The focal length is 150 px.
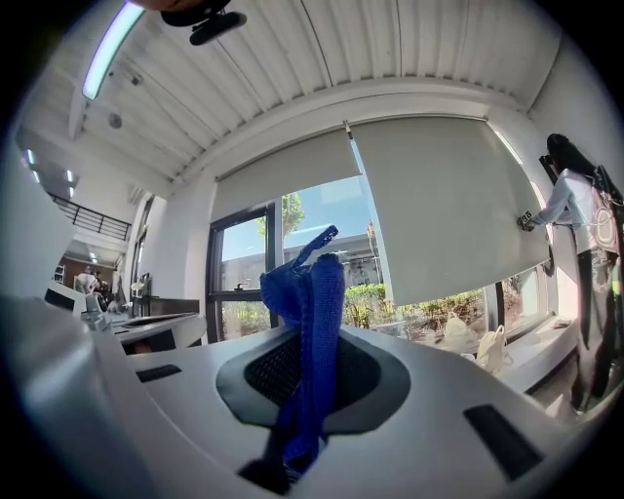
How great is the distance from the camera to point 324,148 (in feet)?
3.97

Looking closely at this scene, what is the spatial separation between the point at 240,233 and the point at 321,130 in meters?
1.37

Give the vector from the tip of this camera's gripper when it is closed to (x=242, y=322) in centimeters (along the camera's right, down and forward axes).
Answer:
(-70.6, 64.1, 116.4)

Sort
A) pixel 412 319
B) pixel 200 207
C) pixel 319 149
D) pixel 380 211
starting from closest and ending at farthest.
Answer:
pixel 412 319 → pixel 380 211 → pixel 319 149 → pixel 200 207

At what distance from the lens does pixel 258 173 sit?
1.41 metres

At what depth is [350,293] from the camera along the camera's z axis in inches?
38.20

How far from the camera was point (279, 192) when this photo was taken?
4.106 feet

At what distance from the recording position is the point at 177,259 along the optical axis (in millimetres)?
1297

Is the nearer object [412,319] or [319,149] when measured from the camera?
[412,319]

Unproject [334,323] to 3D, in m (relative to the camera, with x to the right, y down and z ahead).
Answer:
(0.011, 0.041, 0.079)

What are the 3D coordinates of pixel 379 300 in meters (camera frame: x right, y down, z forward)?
(0.423, 0.326, 0.896)

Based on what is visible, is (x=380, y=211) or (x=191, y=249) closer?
(x=380, y=211)

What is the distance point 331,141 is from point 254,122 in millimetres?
906

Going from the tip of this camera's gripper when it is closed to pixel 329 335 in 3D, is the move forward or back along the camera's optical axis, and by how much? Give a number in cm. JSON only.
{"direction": "back", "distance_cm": 2.9}

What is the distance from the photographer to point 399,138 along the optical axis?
998mm

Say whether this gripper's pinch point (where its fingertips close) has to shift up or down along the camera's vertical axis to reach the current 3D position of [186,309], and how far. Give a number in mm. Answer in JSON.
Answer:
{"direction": "down", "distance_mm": 332}

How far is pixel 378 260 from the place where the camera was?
3.108 ft

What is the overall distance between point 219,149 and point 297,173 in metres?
1.15

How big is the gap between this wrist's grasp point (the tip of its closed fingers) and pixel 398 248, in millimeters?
942

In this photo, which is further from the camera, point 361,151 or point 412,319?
point 361,151

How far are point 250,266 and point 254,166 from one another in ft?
3.69

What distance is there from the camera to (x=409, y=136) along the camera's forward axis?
3.188ft

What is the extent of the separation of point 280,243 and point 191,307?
2.726 feet

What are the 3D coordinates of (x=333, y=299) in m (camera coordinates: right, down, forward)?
(0.011, 0.028, 0.082)

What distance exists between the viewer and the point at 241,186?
1467mm

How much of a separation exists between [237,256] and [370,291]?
1.28 meters

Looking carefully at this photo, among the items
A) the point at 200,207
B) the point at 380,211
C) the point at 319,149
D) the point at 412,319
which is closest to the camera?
the point at 412,319
